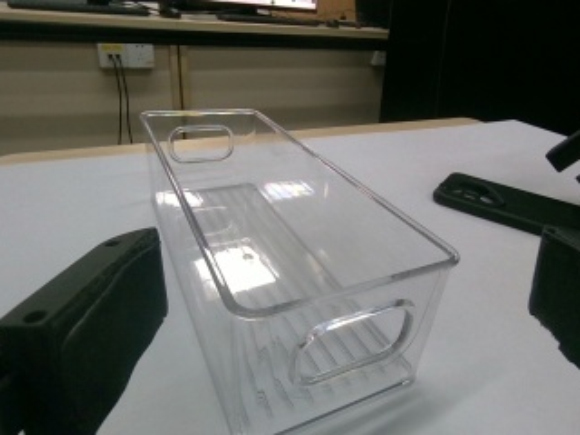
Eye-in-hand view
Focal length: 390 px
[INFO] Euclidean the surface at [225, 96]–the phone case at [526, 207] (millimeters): 1434
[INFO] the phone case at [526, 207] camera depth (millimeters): 353
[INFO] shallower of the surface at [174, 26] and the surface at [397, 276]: surface at [397, 276]
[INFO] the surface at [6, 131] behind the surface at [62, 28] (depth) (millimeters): 336
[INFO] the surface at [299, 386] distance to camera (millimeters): 153
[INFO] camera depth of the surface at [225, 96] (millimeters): 1614
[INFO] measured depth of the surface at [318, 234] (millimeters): 272
